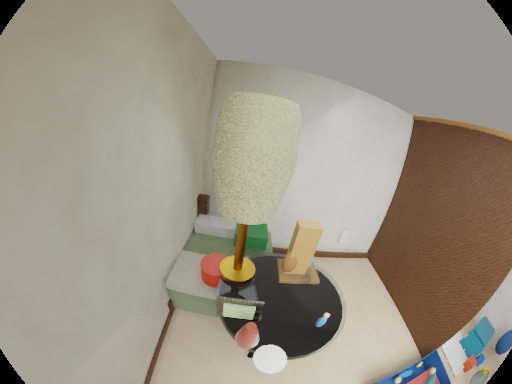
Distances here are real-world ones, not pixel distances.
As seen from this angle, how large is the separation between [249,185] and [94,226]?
724 mm

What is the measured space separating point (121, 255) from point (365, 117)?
2787 millimetres

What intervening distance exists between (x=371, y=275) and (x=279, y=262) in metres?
2.033

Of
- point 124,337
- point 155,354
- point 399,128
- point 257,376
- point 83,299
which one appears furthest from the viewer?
point 399,128

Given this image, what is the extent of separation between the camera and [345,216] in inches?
97.70

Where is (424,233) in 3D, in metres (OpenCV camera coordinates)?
(2.182, 0.538, 1.574)

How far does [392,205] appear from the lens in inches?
91.80

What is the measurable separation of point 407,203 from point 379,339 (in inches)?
74.48

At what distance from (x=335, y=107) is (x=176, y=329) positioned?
302.3 centimetres

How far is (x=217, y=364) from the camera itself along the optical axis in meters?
1.042

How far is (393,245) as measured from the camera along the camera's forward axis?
2136mm

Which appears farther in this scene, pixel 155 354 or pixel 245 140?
pixel 155 354

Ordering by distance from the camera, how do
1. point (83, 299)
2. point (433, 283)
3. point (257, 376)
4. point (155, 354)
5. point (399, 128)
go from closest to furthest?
point (83, 299)
point (155, 354)
point (257, 376)
point (433, 283)
point (399, 128)

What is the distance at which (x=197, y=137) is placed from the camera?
1.773 metres

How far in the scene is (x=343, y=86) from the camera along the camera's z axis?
180.1cm

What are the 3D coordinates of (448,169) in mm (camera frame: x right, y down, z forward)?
(2316, -271, 1270)

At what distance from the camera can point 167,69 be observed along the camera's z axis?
0.847 meters

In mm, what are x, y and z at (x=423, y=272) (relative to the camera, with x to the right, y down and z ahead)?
(2117, 1017, 1417)

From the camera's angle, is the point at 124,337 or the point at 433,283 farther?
the point at 433,283

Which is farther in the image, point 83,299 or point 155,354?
point 155,354

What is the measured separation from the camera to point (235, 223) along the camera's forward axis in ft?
7.110

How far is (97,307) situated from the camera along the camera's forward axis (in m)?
0.475

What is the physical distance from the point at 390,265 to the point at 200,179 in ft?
10.016
